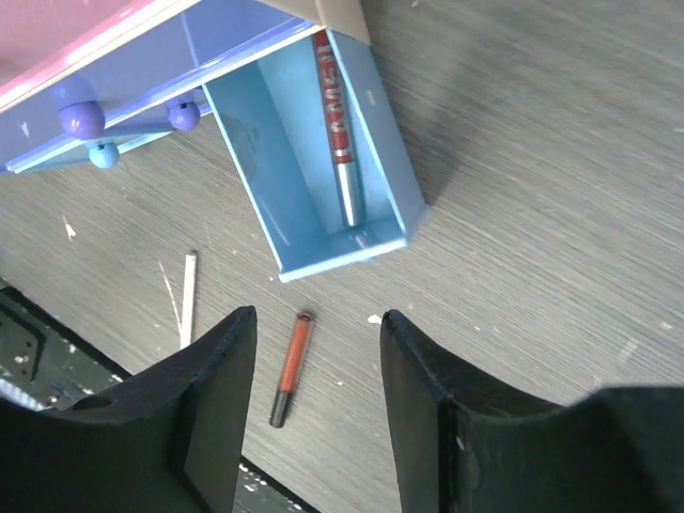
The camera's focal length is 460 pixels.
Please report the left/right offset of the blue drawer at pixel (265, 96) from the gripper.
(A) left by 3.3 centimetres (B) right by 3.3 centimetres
(A) left by 3.3 centimetres

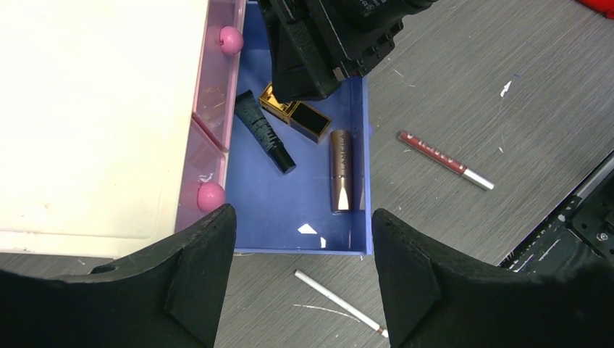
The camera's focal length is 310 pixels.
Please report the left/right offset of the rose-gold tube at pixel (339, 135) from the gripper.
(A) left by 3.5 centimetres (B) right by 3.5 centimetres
(B) right by 3.5 centimetres

